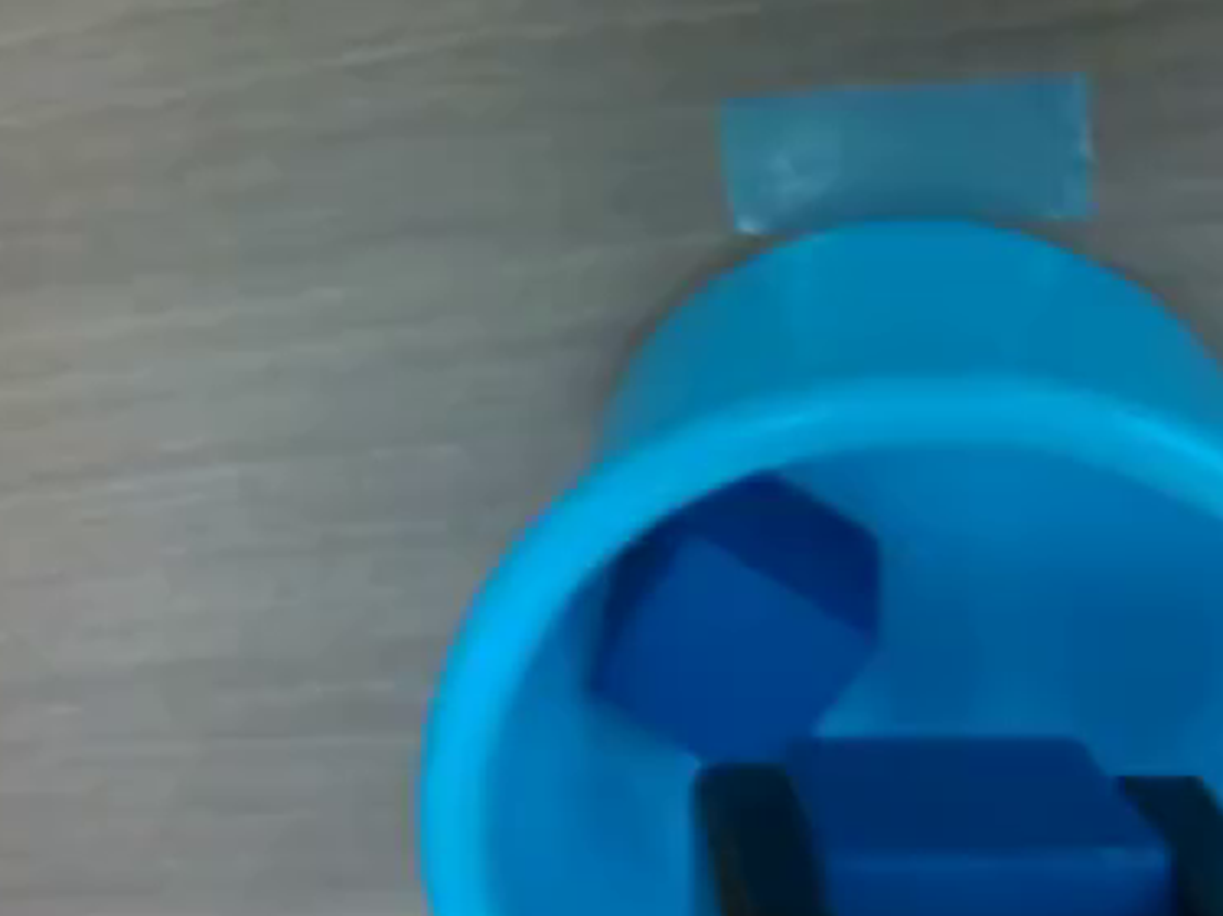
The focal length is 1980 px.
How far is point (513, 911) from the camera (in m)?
0.201
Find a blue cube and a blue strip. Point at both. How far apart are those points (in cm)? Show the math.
Blue cube: pixel (741, 607), depth ≈ 23.3 cm
Blue strip: pixel (947, 151), depth ≈ 24.2 cm
Offset in the image plane ≈ 6.0 cm
Depth offset = 24.2 - 23.3 = 0.9 cm
Distance = √(offset in the image plane² + depth offset²) = √(6.0² + 0.9²) = 6.1 cm
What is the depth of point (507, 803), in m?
0.201
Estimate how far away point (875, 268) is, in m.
0.223
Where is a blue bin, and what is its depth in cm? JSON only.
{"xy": [1113, 578], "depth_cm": 25.1}
